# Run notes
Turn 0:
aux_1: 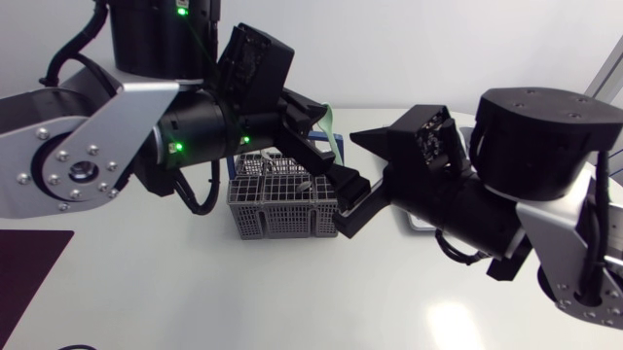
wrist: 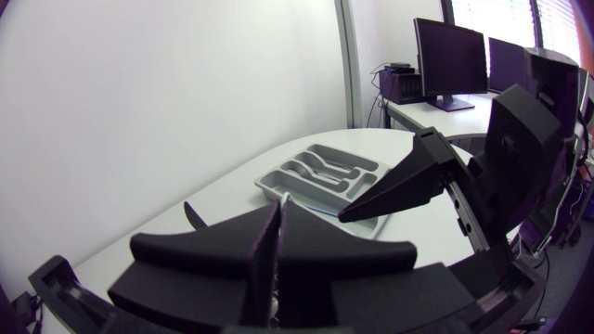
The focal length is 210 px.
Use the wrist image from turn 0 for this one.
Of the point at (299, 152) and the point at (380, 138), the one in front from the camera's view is the point at (299, 152).
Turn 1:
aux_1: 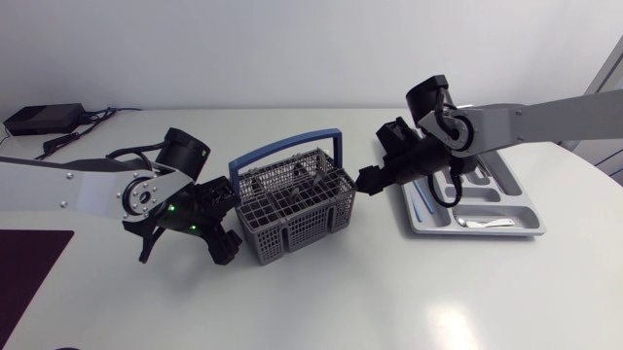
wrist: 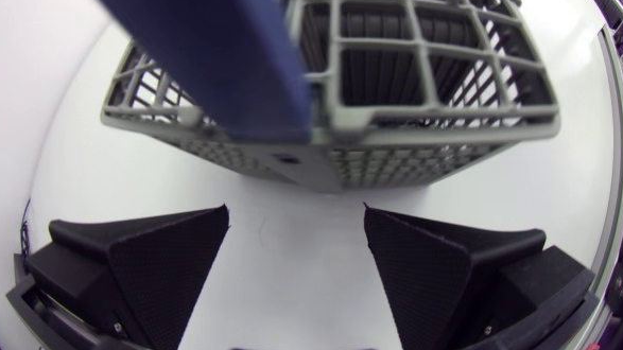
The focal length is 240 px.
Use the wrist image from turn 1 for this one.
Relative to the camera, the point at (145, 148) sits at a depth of 8 in.
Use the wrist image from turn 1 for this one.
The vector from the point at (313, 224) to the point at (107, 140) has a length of 11 in.
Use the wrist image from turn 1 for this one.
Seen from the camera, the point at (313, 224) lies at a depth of 6 in.
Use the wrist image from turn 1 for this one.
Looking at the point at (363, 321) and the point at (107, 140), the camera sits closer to the point at (363, 321).
